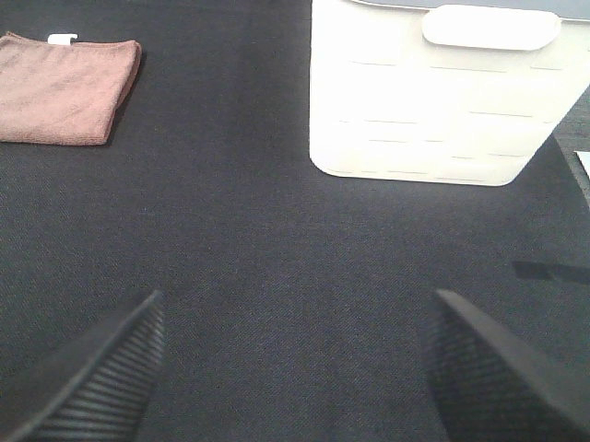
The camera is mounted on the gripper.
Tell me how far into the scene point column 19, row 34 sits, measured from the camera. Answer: roughly 59.1 cm
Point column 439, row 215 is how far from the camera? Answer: roughly 44.8 cm
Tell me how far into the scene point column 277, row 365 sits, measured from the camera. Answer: roughly 34.9 cm
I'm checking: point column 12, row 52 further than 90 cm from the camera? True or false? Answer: false
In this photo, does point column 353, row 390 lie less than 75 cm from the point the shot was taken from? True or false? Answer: true
